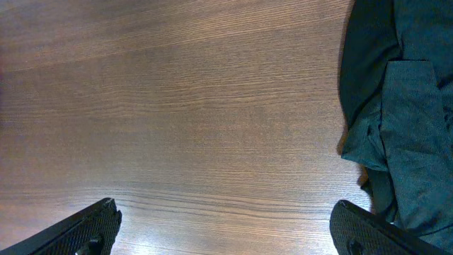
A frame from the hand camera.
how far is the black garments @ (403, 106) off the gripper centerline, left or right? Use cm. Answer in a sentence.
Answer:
Centering the tool tip on the black garments @ (403, 106) calls for a sideways translation of 21 centimeters right.
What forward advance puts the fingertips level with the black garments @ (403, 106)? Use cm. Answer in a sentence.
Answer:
For the fingertips to be even with the black garments @ (403, 106), the arm must advance 18 centimeters.
